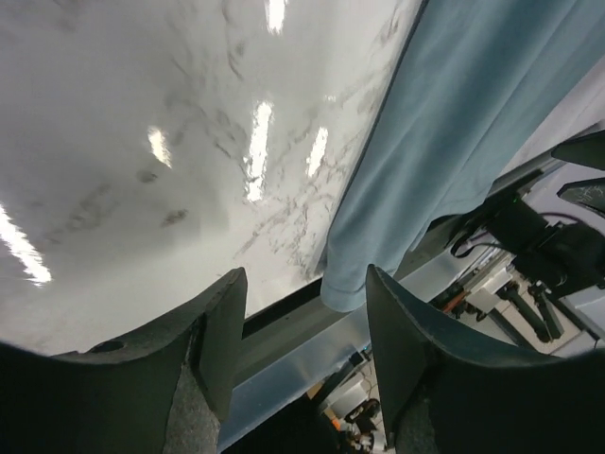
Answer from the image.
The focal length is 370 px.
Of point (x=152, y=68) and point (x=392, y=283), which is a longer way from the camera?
Point (x=392, y=283).
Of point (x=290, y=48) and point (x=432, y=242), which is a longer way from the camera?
Point (x=432, y=242).
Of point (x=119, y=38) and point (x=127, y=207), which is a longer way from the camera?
Point (x=127, y=207).
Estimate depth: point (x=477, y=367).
About 5.1 centimetres.
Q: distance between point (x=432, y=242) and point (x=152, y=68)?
About 40.2 centimetres.
